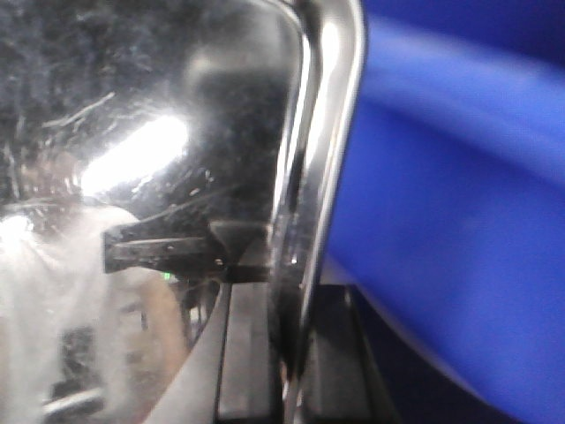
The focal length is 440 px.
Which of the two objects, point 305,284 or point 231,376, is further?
point 305,284

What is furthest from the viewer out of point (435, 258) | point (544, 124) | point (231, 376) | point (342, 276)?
point (342, 276)

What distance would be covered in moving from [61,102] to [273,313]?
0.076 metres

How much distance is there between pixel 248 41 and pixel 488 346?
22.8cm

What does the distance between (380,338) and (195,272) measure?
5.9cm

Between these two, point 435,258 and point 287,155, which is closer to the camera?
point 287,155

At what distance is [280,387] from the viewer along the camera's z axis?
2.84 inches

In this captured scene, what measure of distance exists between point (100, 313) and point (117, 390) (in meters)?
0.024

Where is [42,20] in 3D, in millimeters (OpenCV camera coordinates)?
(-59, -44, 108)

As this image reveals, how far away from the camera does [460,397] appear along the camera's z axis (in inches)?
2.66

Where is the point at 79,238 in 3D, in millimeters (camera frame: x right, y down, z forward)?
(-54, 11, 117)

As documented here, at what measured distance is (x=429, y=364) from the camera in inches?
3.07

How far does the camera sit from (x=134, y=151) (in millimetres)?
116

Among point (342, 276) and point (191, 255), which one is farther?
point (342, 276)

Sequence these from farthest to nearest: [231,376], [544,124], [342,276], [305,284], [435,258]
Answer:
[342,276]
[435,258]
[544,124]
[305,284]
[231,376]

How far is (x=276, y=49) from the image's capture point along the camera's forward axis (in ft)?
0.374

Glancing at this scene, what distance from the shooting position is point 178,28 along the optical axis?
112mm

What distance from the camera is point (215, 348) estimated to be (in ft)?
0.268

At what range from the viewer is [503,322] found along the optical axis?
24.1 centimetres

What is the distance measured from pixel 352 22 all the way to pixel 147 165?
6.4cm

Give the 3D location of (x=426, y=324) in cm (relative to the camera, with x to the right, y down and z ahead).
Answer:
(9.5, 8.4, 28.5)

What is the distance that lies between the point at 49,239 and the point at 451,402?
4.09 inches

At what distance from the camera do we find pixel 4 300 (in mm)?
131
